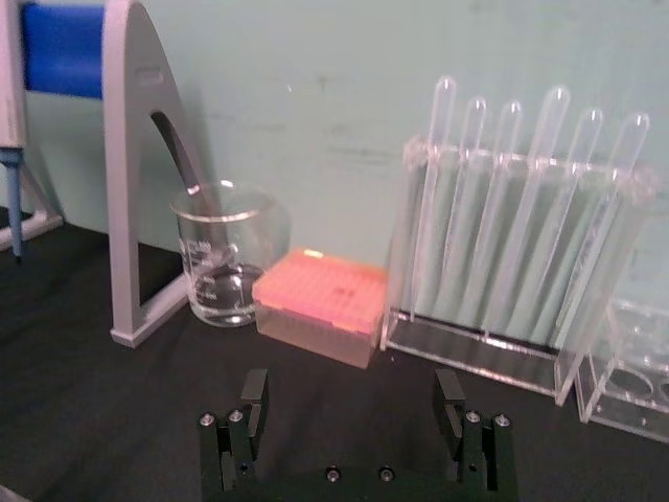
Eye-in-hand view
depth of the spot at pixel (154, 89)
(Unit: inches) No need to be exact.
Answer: Close to 13 inches.
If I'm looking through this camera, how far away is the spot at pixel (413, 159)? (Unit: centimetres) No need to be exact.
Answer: Maybe 30 centimetres.
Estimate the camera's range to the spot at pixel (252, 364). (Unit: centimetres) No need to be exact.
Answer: Maybe 35 centimetres.
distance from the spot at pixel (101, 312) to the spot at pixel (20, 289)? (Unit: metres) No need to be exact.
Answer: ~0.11 metres
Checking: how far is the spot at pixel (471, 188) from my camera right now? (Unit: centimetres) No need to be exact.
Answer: Close to 35 centimetres.
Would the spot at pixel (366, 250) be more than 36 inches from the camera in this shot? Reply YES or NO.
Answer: NO
